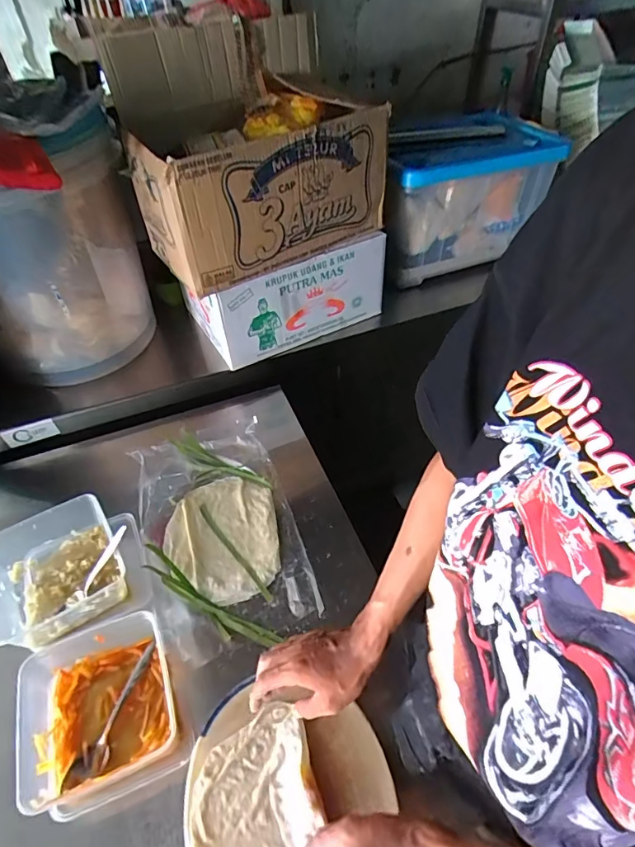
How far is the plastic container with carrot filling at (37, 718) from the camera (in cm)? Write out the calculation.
Edge pixels: (153, 614), (20, 813)
Physical size: about 28.6 cm
Apparent size = sqrt((153 - 20)^2 + (813 - 614)^2) = 239 px
Focal length: about 460 px
Distance from the camera = focal length * physical size / apparent size = 460 * 28.6 / 239 = 55.0 cm
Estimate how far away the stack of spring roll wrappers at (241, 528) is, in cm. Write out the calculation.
Edge pixels: (227, 476), (226, 606)
Physical size: about 20.7 cm
Apparent size = sqrt((227 - 226)^2 + (606 - 476)^2) = 130 px
Distance from the camera = focal length * physical size / apparent size = 460 * 20.7 / 130 = 73.2 cm
